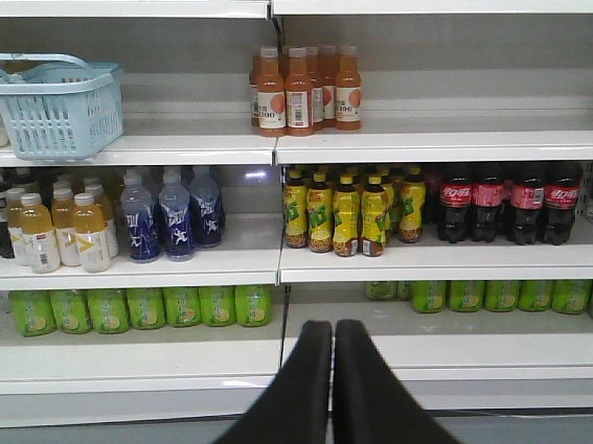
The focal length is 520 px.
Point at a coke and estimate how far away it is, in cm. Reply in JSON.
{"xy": [456, 178], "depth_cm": 113.1}
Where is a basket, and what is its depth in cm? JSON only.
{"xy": [61, 112], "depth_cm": 99.6}
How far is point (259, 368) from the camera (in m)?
1.154
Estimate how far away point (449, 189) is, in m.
1.132
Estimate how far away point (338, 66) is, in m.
1.279
